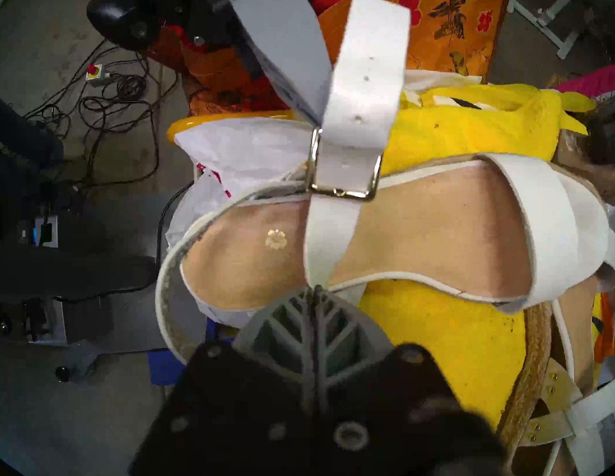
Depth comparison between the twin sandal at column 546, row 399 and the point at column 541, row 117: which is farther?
the point at column 541, row 117
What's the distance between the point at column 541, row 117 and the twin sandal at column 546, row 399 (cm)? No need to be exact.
around 23 centimetres
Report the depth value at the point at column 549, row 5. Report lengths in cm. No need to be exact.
around 133 centimetres
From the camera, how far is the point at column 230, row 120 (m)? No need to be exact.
around 0.20 metres
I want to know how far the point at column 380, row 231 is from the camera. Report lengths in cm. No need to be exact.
around 16 centimetres
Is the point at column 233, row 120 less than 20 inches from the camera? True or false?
true
